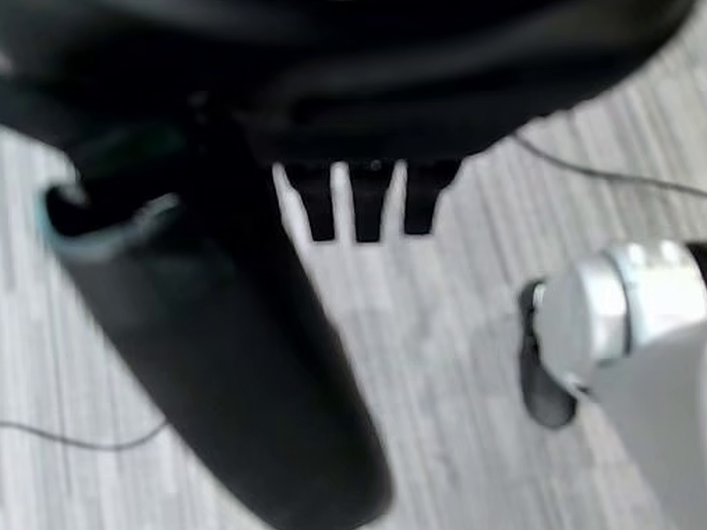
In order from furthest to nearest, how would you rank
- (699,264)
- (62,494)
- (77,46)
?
(62,494) → (699,264) → (77,46)

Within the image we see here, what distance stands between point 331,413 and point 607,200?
0.607 m

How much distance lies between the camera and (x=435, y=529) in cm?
56.5

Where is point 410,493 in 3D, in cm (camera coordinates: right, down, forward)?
(7.8, 31.2, 57.7)

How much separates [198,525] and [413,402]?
38.2 centimetres

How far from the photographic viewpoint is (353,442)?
79 mm

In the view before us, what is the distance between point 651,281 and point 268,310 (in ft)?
0.957

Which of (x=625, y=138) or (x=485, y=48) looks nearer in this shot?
(x=485, y=48)

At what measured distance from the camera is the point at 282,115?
6.4 centimetres

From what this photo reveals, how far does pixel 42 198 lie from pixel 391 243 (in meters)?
0.570

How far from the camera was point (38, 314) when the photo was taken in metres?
0.768

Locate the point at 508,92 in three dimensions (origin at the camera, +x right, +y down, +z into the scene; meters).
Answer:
(0.024, -0.027, 0.065)

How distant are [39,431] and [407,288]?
0.684 metres

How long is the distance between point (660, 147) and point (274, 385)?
67.0 cm

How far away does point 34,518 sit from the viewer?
2.385 ft

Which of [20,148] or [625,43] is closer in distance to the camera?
[625,43]

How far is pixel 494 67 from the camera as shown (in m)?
0.061

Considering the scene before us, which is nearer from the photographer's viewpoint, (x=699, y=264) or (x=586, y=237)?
(x=699, y=264)

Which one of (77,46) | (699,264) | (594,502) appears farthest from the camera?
(594,502)

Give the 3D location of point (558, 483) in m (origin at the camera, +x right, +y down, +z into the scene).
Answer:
(0.263, 0.280, 0.535)

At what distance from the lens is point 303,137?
6.8 cm

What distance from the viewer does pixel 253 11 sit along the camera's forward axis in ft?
0.161

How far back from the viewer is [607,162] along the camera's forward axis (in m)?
0.567
